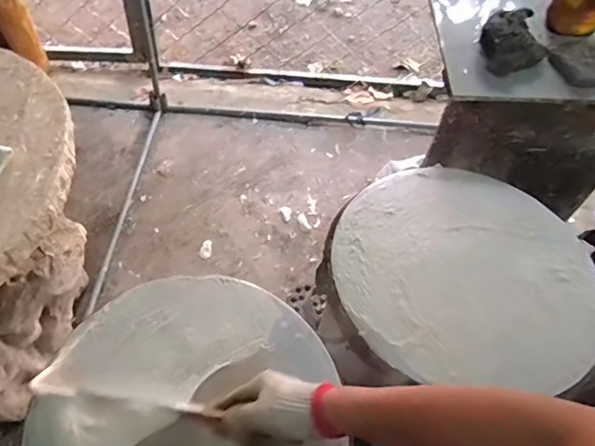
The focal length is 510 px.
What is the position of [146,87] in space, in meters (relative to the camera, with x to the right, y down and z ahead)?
(-0.676, -0.604, 2.184)

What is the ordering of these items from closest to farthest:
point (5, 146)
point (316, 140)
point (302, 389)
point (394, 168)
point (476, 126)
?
1. point (302, 389)
2. point (5, 146)
3. point (476, 126)
4. point (394, 168)
5. point (316, 140)

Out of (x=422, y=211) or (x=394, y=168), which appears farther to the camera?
(x=394, y=168)

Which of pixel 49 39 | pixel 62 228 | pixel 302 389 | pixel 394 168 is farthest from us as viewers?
pixel 49 39

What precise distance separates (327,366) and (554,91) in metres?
0.652

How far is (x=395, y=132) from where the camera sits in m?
2.191

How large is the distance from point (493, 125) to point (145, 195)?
123.6 cm

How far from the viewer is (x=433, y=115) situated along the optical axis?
2.276 meters

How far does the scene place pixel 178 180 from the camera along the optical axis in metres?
1.922

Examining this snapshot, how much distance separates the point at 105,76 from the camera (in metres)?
2.243

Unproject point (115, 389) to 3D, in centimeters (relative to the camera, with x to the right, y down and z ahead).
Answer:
(-22.3, 20.3, 61.3)

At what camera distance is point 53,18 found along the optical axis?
7.797 ft

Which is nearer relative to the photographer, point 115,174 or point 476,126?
point 476,126

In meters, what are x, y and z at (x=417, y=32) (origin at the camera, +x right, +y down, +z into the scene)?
(0.613, -0.988, 2.644)

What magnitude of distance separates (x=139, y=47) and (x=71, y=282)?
52.40 inches

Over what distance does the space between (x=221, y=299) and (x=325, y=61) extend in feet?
6.907

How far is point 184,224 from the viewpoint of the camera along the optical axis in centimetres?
180.0

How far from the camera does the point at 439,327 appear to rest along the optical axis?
73.9 centimetres

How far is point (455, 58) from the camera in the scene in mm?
964

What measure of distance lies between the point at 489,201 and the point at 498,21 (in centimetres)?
34.7

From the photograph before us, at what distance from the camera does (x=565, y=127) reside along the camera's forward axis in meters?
0.967

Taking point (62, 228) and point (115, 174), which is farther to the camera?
point (115, 174)

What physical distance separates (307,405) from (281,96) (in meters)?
1.857
